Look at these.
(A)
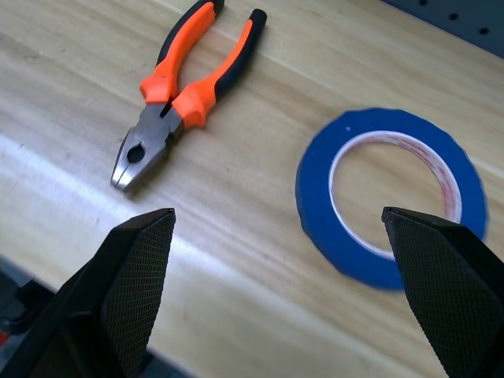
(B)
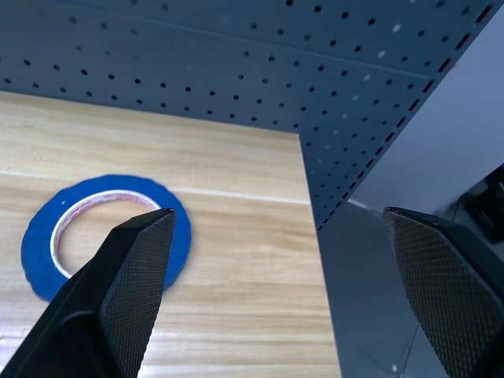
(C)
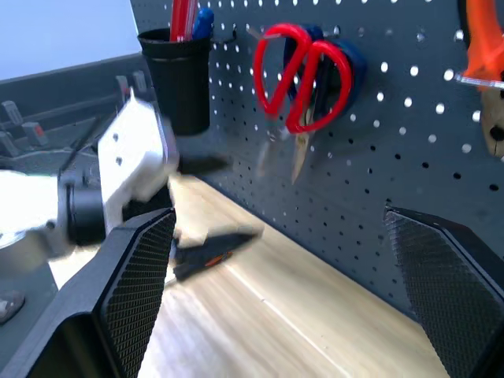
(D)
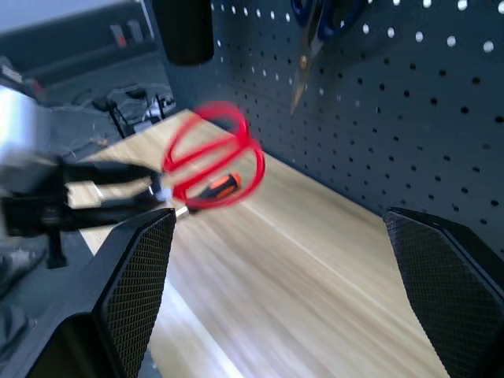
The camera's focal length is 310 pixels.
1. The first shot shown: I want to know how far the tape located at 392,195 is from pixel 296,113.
They're about 8.1 cm apart.
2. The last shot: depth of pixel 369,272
32.5 cm, roughly.
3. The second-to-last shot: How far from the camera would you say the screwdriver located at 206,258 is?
Roughly 24.0 cm from the viewpoint.
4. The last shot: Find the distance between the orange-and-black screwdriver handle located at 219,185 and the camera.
Somewhere near 43.3 cm.
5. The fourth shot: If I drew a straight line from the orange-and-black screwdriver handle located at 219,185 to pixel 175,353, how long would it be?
21.6 cm
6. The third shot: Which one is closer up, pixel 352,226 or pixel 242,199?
Pixel 352,226.
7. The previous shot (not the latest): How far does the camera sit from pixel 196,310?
Somewhere near 37.2 cm.
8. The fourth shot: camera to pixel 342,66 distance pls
Maybe 31.0 cm.
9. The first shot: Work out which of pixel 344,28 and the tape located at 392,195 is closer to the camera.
The tape located at 392,195 is the nearer one.
